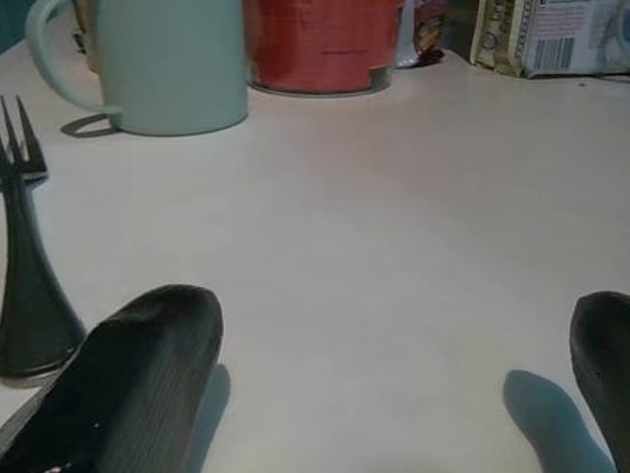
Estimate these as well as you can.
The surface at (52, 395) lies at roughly 0.07m from the camera.
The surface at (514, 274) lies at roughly 0.18m from the camera.
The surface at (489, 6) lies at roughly 0.46m from the camera.
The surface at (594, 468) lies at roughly 0.11m from the camera.
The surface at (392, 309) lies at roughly 0.16m from the camera.
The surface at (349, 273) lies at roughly 0.18m from the camera.
